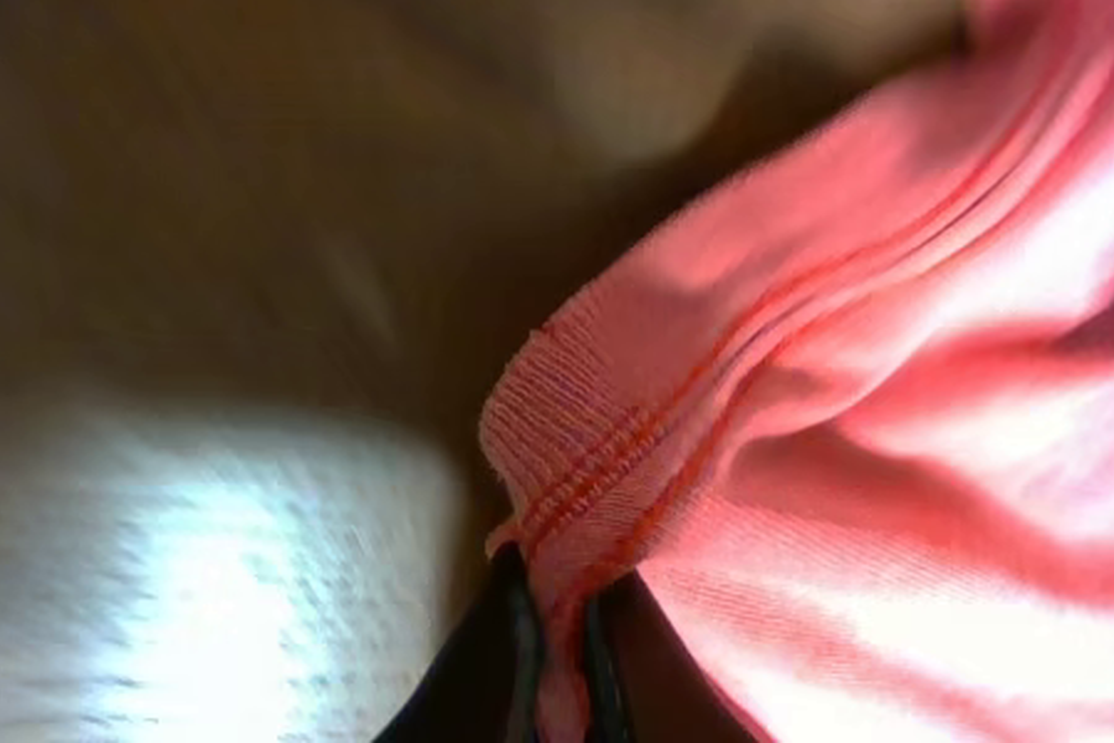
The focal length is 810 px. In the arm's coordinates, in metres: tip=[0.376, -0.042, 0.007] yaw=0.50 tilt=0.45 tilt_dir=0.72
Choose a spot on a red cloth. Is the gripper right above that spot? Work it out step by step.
Red cloth: at (932, 407)
Spot straight below the gripper: (493, 494)
Offset right in the image ≈ 0.074 m
Offset up in the image ≈ 0.002 m
Image right, in the arm's axes = (cos(yaw), sin(yaw)) = (cos(0.50), sin(0.50)) = (0.878, 0.479)
Image up, in the arm's axes = (-sin(yaw), cos(yaw)) = (-0.479, 0.878)
Move = offset right × image right + offset up × image up = 0.074 × (0.878, 0.479) + 0.002 × (-0.479, 0.878) = (0.064, 0.037) m
Goal = tip + move = (0.376, -0.042) + (0.064, 0.037) = (0.440, -0.005) m
Distance to move = √(0.064² + 0.037²) = 0.074 m
Lined up (within 0.02 m)? 0.074 ≥ 0.02, so no
